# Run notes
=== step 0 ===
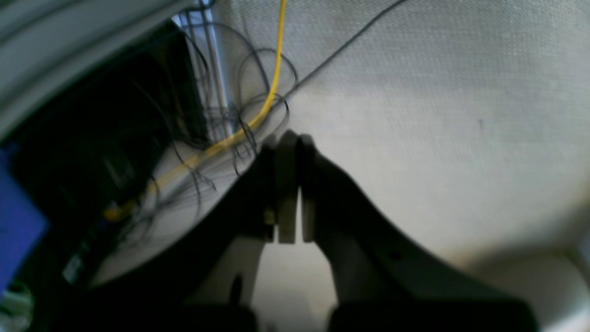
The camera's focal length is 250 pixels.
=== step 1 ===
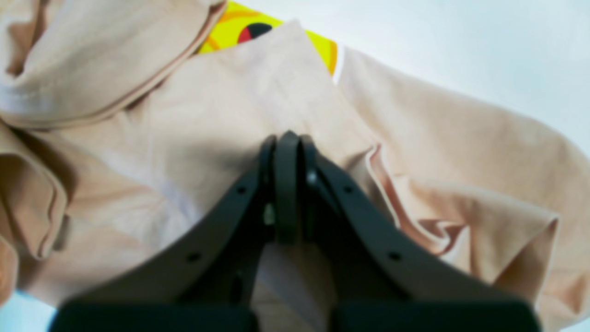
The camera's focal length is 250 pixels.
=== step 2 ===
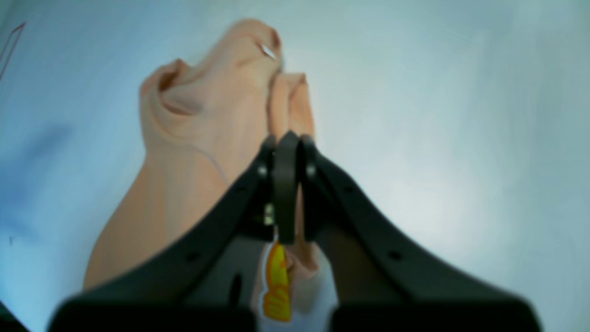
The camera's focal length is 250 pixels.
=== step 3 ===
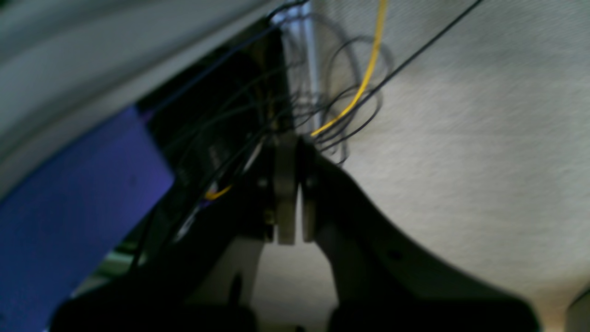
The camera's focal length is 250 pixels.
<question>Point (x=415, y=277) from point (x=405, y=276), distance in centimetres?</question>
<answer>0.2</answer>
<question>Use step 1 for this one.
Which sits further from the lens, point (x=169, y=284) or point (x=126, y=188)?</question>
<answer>point (x=126, y=188)</answer>
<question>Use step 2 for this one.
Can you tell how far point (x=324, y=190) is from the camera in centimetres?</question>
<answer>8.7</answer>
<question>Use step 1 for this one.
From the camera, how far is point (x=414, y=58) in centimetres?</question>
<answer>11.6</answer>
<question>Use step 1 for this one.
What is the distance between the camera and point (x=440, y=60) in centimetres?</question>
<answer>11.7</answer>
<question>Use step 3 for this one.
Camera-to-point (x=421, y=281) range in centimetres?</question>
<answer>5.0</answer>
